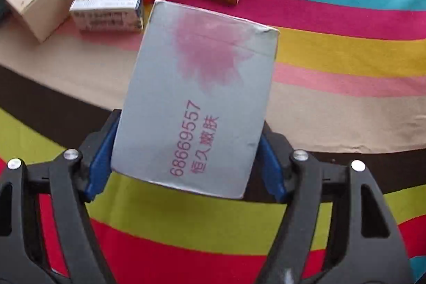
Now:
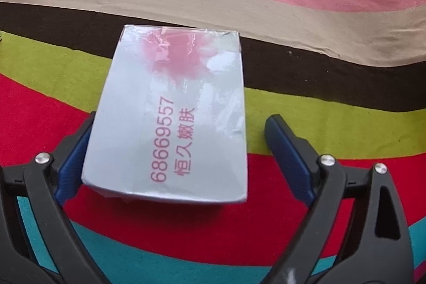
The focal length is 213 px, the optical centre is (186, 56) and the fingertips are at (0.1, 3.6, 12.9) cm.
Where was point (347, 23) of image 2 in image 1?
[382, 109]
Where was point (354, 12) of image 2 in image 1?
[390, 98]
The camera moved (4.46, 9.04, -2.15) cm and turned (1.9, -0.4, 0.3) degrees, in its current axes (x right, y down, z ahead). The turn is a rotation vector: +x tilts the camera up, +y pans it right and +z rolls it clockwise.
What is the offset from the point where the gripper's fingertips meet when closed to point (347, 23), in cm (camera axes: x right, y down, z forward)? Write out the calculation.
In image 1: (382, 109)
Lens distortion: too large to triangulate
Depth ≈ 16.1 cm
Right of the camera ≈ 15.6 cm
Down from the camera ≈ -3.2 cm
From the fingertips = (right, down, depth) - fingertips = (15.6, -3.2, 16.1) - (0.1, 3.6, 12.9) = (15.5, -6.8, 3.2) cm
Between the fingers? no
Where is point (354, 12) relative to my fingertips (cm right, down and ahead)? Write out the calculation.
In image 1: (390, 98)
Lens distortion: too large to triangulate
Depth ≈ 16.1 cm
Right of the camera ≈ 16.9 cm
Down from the camera ≈ -4.3 cm
From the fingertips = (right, down, depth) - fingertips = (16.9, -4.3, 16.1) - (0.1, 3.6, 12.9) = (16.8, -7.9, 3.2) cm
Between the fingers? no
